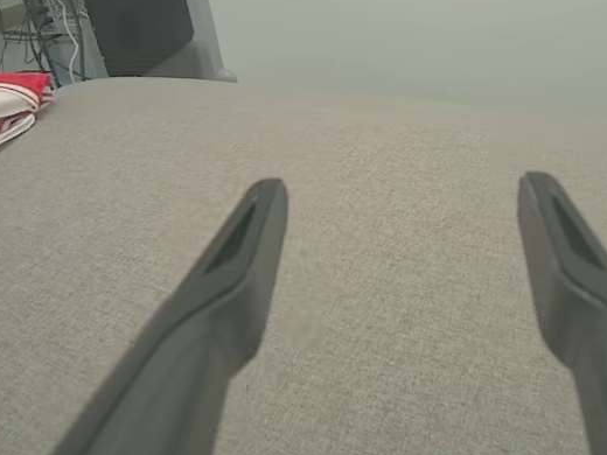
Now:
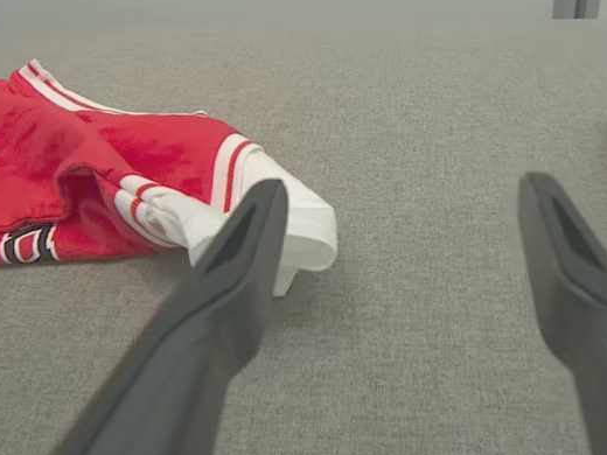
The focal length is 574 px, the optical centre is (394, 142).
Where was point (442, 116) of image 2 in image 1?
out of view
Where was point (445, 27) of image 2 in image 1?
out of view
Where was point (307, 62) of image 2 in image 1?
out of view
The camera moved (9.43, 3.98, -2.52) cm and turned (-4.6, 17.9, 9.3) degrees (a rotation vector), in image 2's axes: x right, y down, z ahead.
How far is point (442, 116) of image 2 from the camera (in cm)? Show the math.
Match in image 1: out of view, so can't triangulate
Depth ≈ 35.9 cm
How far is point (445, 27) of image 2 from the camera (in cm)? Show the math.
Match in image 1: out of view, so can't triangulate
Depth ≈ 50.4 cm
